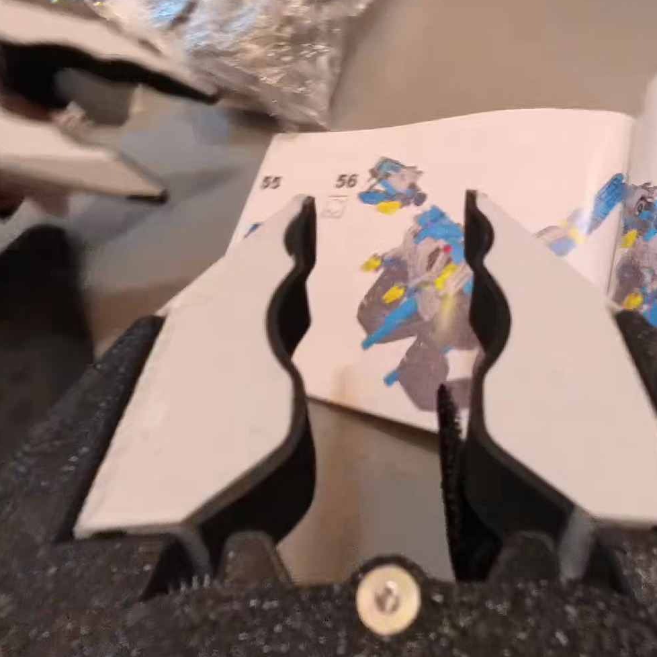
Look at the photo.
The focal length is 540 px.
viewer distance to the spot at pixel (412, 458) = 7.7 inches
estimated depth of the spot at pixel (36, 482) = 2.9 inches
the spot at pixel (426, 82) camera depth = 9.6 inches
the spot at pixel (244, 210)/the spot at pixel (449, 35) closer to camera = the spot at pixel (449, 35)
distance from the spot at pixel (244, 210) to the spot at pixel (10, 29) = 5.0 inches
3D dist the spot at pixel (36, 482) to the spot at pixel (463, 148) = 7.8 inches
